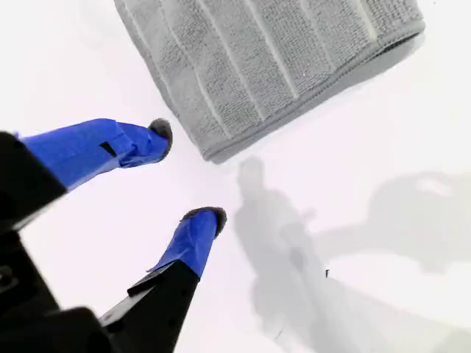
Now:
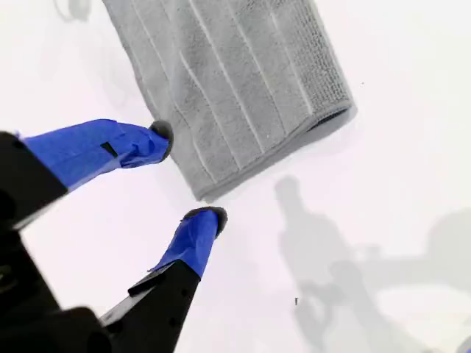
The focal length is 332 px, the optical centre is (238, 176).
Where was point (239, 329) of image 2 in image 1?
[257, 306]
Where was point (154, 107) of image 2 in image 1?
[143, 42]
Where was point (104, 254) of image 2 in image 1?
[85, 229]
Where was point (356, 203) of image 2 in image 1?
[409, 156]
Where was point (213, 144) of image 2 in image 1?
[227, 88]
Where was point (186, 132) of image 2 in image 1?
[189, 74]
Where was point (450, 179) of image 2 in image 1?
out of view
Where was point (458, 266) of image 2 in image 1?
out of view
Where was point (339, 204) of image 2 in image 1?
[387, 158]
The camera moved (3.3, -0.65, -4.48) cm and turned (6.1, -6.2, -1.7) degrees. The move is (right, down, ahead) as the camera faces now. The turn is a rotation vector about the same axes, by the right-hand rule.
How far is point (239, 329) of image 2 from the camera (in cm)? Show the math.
In image 1: (257, 306)
Lens distortion: small
Without the rotation = (257, 306) rotated by (-6.1, 6.2, 1.7) degrees = (291, 352)
Parallax in x = 291 - 239 = 52 px
Pixels from centre = 291 - 238 = 53 px
Depth = (focal length * move right - pixels from centre * move ahead) / parallax = (332 * 3.3 - 53 * (-4.48)) / 52 = (1095.6 - (-237.44)) / 52 = 1333.04 / 52 = 25.6 cm
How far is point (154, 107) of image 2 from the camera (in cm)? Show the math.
In image 1: (143, 42)
Lens distortion: small
Without the rotation = (143, 42) rotated by (-6.1, 6.2, 1.7) degrees = (187, 82)
Parallax in x = 187 - 154 = 33 px
Pixels from centre = 187 - 238 = -51 px
Depth = (focal length * move right - pixels from centre * move ahead) / parallax = (332 * 3.3 - (-51) * (-4.48)) / 33 = (1095.6 - 228.48) / 33 = 867.12 / 33 = 26.3 cm
